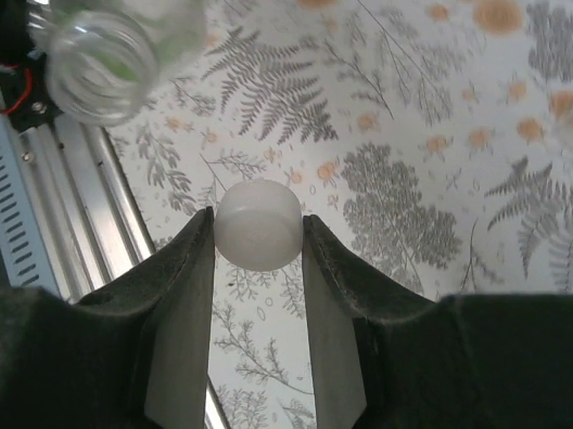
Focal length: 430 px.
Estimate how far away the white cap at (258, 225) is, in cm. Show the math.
True size ≈ 3.1 cm
Opposite edges: (258, 179), (258, 271)
Size in pixels = 271 − 179 = 92 px
Distance from the camera = focal length × true size ÷ size in pixels = 430 × 3.1 ÷ 92 = 14.5 cm
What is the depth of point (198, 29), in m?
0.180
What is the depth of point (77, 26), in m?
0.139
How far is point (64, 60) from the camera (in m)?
0.133
